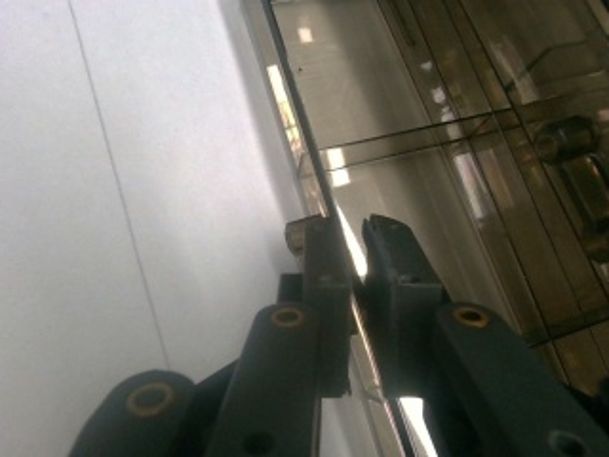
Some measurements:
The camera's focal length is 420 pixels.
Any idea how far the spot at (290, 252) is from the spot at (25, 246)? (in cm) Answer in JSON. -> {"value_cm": 7.7}
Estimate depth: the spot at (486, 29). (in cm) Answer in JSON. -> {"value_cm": 11.9}
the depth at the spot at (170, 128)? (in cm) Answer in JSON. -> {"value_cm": 13.8}
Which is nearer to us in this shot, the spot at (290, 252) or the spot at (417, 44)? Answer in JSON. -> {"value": "spot at (290, 252)"}
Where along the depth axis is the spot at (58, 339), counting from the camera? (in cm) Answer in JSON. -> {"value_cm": 11.6}
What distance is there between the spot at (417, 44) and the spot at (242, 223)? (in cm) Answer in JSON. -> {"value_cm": 9.7}
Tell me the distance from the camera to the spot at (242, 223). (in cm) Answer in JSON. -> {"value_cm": 13.3}
